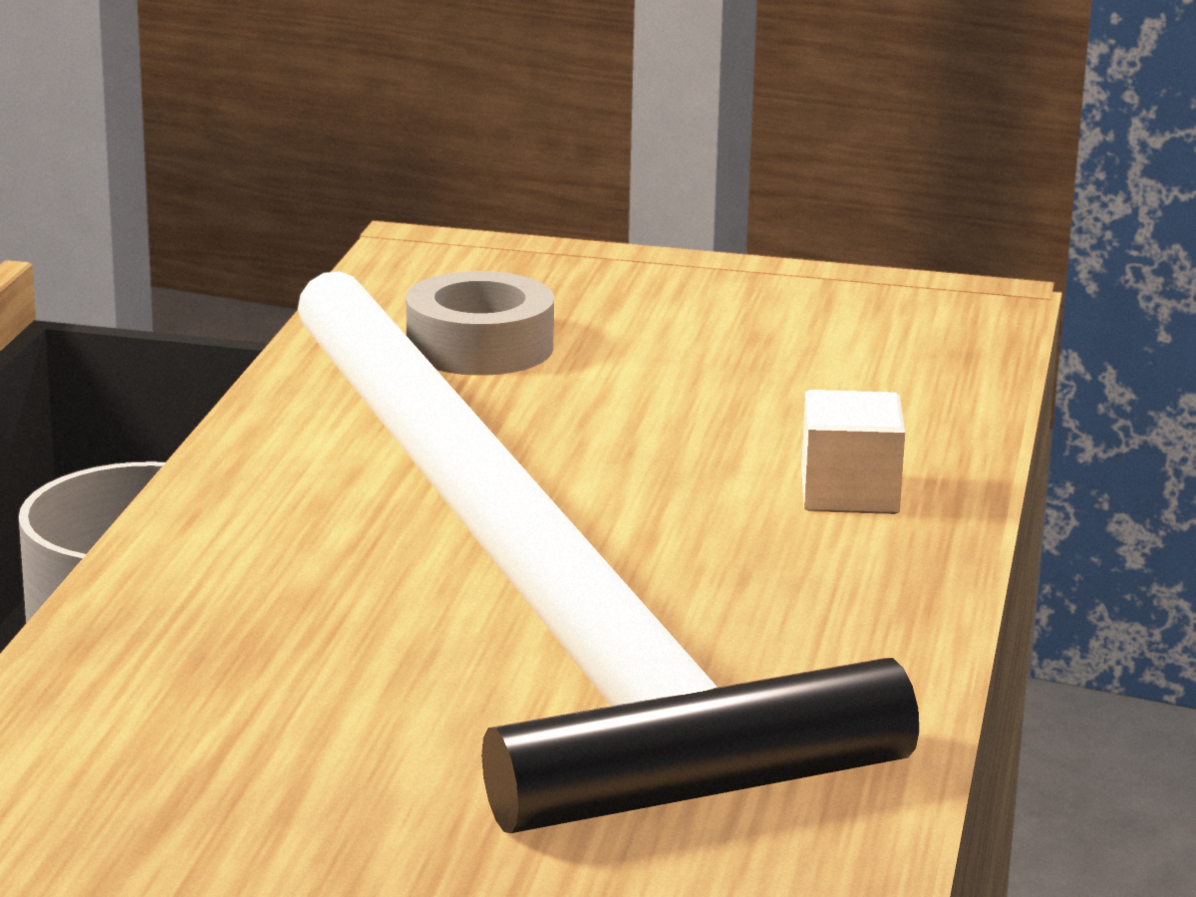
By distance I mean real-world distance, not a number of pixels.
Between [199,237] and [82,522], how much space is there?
362.2cm

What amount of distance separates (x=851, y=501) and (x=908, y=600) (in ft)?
0.195

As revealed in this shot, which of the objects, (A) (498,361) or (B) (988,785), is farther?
(A) (498,361)

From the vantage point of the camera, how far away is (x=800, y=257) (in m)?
4.208

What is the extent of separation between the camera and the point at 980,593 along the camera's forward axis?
0.840 metres

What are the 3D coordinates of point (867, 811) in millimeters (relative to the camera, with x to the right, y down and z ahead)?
(68, 92, 726)

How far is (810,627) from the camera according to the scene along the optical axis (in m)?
0.818

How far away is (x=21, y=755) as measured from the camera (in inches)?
29.26

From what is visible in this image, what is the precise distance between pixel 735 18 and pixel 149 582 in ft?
7.034

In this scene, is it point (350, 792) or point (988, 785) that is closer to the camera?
point (350, 792)

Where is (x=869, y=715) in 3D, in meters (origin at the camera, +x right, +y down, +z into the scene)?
(0.069, 0.068, 0.731)

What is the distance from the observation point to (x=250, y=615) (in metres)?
0.818

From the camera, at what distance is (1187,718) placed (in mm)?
3388

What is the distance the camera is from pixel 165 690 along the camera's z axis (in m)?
0.777

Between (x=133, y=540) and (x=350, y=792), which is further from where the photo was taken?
(x=133, y=540)

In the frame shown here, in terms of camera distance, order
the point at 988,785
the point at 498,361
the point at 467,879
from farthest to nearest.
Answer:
the point at 498,361, the point at 988,785, the point at 467,879

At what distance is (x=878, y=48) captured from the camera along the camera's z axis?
4044 millimetres

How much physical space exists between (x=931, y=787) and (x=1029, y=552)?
0.282 metres

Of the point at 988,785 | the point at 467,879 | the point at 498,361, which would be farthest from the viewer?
the point at 498,361

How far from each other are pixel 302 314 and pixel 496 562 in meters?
0.198

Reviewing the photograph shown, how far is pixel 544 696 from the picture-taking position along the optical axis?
0.778 metres

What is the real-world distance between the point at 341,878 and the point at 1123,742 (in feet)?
8.975

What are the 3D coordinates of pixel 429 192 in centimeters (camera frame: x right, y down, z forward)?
(-25.9, -39.2, 438.8)
